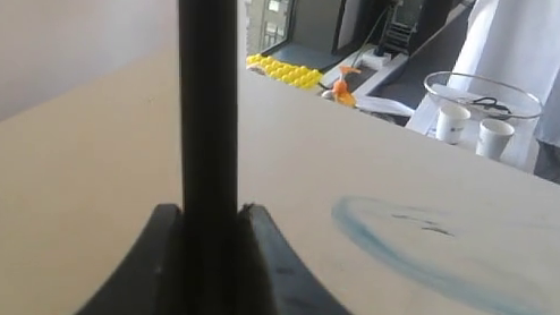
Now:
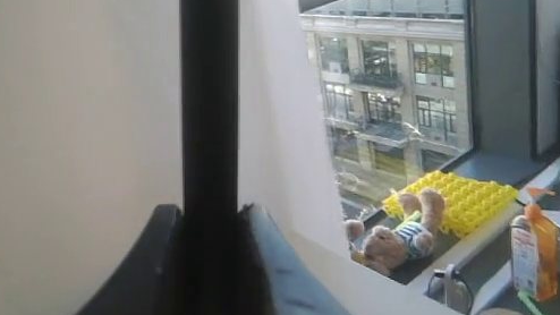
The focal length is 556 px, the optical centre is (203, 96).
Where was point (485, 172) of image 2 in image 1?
[296, 59]
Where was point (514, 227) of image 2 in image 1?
[322, 97]
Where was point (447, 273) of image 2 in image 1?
hidden
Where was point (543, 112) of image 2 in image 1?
[348, 12]
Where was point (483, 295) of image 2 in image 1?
hidden
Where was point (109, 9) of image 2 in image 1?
out of view
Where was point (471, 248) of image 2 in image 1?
hidden
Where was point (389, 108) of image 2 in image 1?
out of view
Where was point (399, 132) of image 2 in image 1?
hidden
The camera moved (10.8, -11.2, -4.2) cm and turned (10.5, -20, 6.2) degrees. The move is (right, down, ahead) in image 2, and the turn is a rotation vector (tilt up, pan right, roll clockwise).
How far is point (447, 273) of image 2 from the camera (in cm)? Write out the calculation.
Same point in image 1: hidden, so can't triangulate
Depth: about 150.6 cm
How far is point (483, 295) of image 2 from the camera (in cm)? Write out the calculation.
Same point in image 1: hidden, so can't triangulate
Depth: about 150.5 cm
